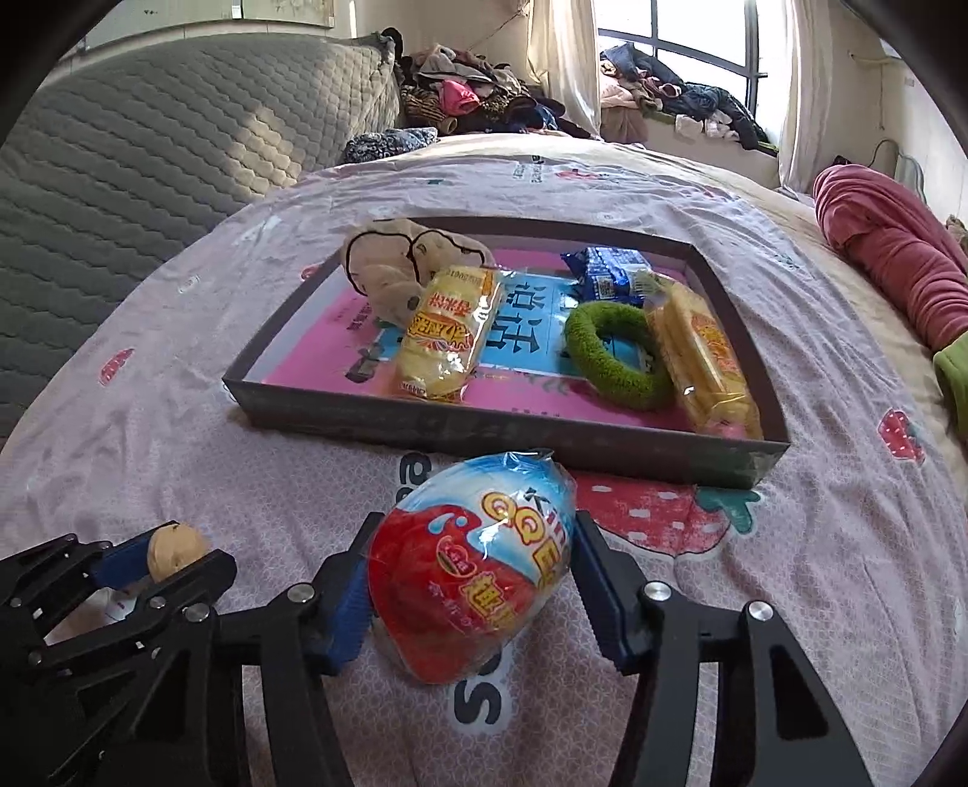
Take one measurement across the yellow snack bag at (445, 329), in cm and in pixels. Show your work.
Actual size ≈ 3.8 cm
Endpoints: (413, 316), (482, 344)
Size in the image = √((482 − 413)² + (344 − 316)²) = 74 px
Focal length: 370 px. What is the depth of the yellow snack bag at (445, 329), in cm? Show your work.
Distance from the camera = focal length × actual size ÷ size in the image = 370 × 3.8 ÷ 74 = 19.0 cm
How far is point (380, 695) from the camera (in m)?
0.10
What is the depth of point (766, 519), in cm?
13.5
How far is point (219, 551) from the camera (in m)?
0.12
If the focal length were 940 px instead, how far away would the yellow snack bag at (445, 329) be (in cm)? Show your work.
Distance from the camera = focal length × actual size ÷ size in the image = 940 × 3.8 ÷ 74 = 48.3 cm
